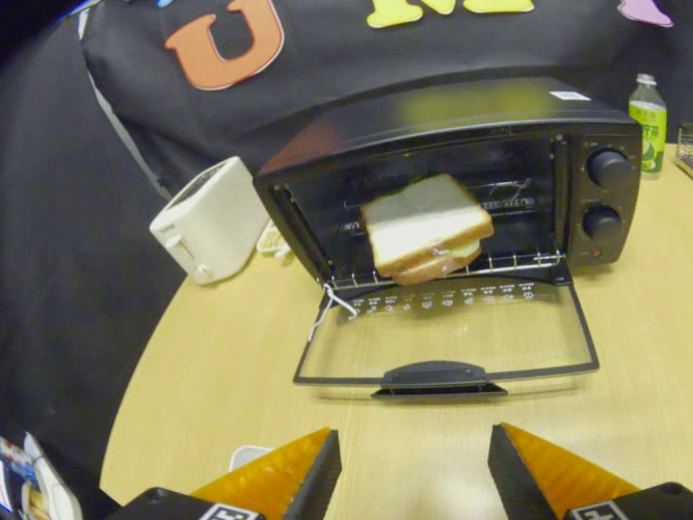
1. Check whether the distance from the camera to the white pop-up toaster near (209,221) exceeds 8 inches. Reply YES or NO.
YES
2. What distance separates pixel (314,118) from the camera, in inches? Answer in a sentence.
The depth of pixel (314,118) is 26.7 inches.
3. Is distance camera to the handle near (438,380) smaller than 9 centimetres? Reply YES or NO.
NO
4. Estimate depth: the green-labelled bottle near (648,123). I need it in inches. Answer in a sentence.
Looking through the camera, the green-labelled bottle near (648,123) is about 11.3 inches away.
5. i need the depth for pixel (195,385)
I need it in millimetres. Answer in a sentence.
Pixel (195,385) is at a depth of 363 millimetres.
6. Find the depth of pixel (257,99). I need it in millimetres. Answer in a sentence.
From where the picture was taken, pixel (257,99) is about 665 millimetres away.
